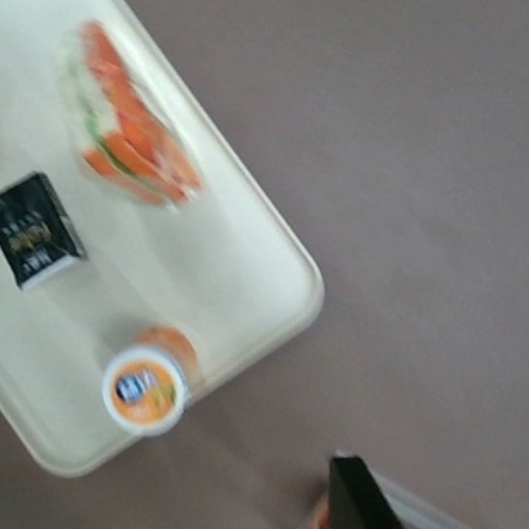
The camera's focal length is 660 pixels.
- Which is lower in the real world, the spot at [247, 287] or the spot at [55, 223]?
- the spot at [247, 287]
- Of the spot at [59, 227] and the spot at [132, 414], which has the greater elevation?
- the spot at [132, 414]
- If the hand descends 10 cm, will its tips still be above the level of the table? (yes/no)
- yes
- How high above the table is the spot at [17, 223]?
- approx. 3.1 cm
